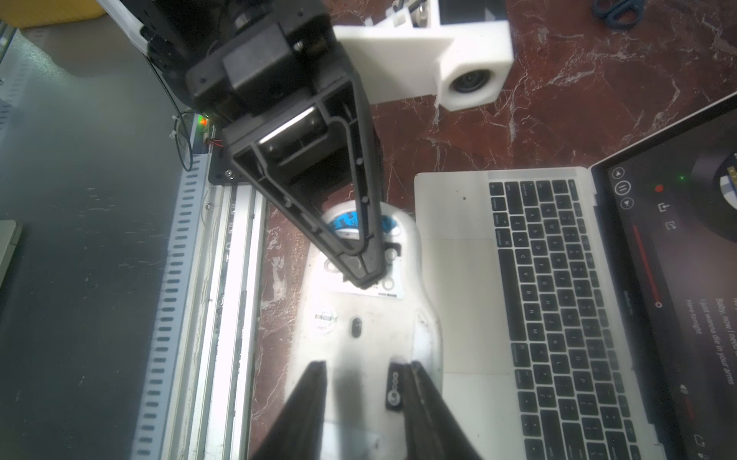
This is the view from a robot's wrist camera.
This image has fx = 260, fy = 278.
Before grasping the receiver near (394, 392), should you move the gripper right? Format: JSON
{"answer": true}
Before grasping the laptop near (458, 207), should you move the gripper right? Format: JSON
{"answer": true}
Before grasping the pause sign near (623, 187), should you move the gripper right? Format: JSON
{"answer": true}
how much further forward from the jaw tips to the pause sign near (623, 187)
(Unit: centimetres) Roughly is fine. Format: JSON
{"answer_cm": 21}
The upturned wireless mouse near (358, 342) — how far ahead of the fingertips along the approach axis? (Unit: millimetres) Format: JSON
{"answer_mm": 13}
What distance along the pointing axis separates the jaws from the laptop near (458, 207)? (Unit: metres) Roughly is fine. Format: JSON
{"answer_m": 0.24}
